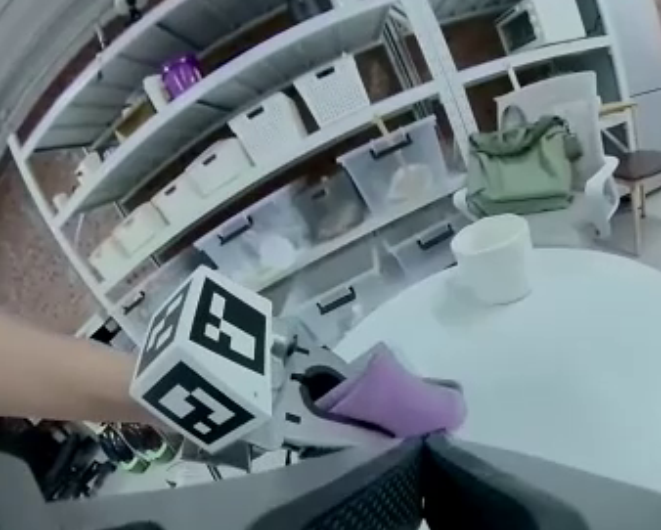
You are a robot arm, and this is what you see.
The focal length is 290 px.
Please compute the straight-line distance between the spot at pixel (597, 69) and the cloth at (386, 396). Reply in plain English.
The real-world distance between the spot at pixel (597, 69) and the cloth at (386, 396) is approximately 2016 mm.
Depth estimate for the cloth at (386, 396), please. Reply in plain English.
Along the camera's viewing axis, the cloth at (386, 396) is 215 mm out.
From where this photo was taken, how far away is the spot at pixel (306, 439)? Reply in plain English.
The range from the camera to the spot at pixel (306, 439) is 193 mm.
